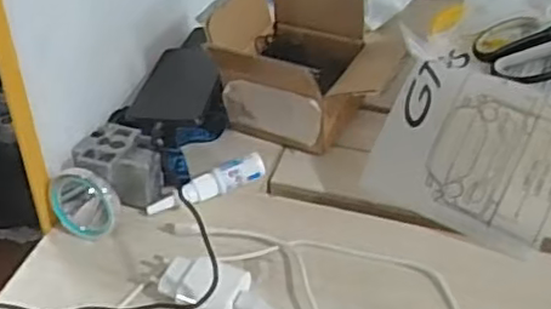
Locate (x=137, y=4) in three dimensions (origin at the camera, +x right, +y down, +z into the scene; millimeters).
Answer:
(-130, -142, 656)

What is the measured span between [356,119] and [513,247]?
0.20m

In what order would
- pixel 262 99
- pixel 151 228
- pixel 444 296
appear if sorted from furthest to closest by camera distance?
pixel 262 99
pixel 151 228
pixel 444 296

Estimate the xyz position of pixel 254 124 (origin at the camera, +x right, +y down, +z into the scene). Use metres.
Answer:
(-0.020, -0.028, 0.659)

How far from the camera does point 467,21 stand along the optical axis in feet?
2.34

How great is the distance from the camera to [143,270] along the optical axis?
1.767 feet

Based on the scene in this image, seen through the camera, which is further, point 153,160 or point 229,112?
point 229,112

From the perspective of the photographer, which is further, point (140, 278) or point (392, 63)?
point (392, 63)

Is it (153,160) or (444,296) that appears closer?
(444,296)

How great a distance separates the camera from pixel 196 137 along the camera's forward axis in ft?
2.20

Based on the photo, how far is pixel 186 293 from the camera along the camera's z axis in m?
0.50

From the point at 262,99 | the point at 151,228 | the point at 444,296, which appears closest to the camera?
the point at 444,296

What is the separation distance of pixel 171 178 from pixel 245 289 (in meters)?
0.13

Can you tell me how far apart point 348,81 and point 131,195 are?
8.24 inches

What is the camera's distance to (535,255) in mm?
551

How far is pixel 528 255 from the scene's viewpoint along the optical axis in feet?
1.81

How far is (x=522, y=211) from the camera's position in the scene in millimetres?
549

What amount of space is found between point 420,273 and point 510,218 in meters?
0.08

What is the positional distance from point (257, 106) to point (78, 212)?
187 mm

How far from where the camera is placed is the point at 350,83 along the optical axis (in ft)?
2.00

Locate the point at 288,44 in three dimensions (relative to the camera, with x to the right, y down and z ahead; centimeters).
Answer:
(1.3, -11.3, 72.1)

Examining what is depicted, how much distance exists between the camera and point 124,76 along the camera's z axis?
0.66 m

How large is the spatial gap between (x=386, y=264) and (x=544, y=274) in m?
0.11
